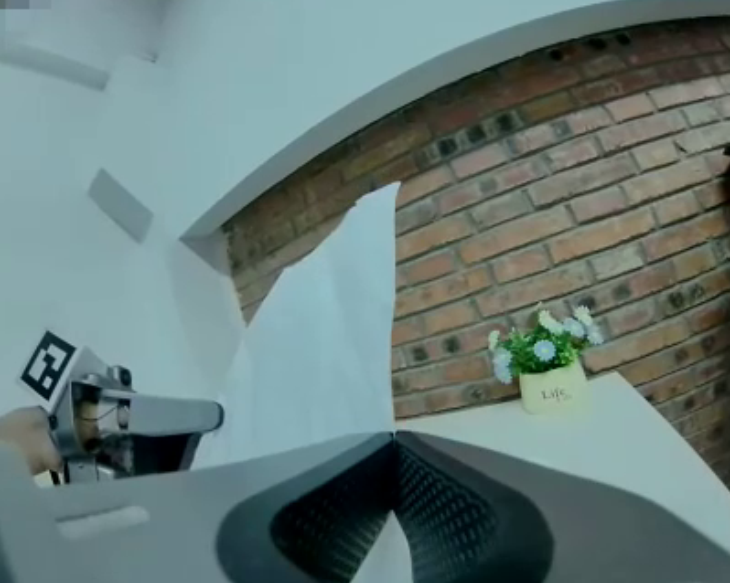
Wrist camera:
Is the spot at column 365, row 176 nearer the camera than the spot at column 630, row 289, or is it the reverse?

the spot at column 630, row 289

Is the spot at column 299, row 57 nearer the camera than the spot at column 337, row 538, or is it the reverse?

the spot at column 337, row 538

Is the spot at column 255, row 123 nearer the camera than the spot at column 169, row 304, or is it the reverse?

the spot at column 255, row 123

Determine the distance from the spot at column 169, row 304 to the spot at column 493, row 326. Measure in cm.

about 80.2 cm

